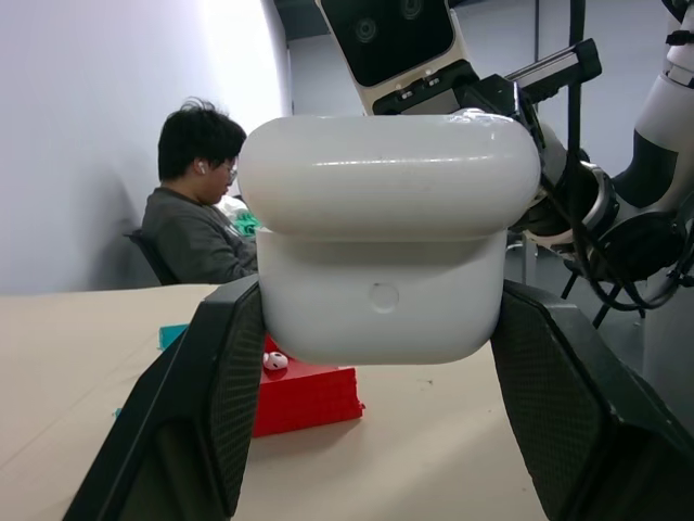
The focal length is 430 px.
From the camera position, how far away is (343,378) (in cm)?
28.0

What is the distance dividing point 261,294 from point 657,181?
325mm

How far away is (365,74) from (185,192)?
908 millimetres

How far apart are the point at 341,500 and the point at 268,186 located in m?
0.191

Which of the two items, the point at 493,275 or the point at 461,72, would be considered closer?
the point at 493,275

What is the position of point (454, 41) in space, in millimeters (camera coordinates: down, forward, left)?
(-85, 164, -42)

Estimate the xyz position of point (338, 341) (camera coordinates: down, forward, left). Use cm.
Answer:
(1.6, 8.8, 0.2)

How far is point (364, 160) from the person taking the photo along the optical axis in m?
0.072

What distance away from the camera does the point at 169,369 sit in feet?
0.213

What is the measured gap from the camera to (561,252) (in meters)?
0.323

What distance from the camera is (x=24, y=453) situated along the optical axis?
10.44 inches

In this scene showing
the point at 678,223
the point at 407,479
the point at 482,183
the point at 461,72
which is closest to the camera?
the point at 482,183

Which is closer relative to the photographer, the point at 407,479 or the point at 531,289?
the point at 531,289

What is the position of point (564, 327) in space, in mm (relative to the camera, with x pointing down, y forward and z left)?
(11, 70, -36)

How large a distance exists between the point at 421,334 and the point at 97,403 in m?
0.323

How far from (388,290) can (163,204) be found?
0.959 metres

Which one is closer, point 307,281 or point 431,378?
point 307,281

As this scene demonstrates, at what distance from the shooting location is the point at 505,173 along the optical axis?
0.072m

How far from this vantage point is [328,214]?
0.243ft

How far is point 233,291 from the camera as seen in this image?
88 millimetres

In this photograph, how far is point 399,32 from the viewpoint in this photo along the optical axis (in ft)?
0.530

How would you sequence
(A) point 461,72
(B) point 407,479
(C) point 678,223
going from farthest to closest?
(C) point 678,223 > (B) point 407,479 > (A) point 461,72

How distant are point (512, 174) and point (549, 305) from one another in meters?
0.025
